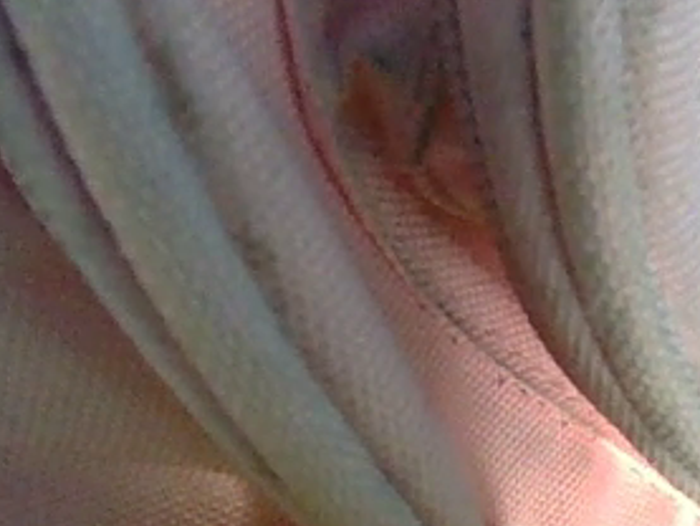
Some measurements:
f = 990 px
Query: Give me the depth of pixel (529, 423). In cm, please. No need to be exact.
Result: 10 cm
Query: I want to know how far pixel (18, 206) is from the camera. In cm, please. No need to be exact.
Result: 8 cm
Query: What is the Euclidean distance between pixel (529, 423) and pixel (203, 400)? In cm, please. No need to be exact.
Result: 4 cm
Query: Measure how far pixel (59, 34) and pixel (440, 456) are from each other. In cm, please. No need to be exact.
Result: 4 cm
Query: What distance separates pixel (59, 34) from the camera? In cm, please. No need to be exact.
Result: 6 cm
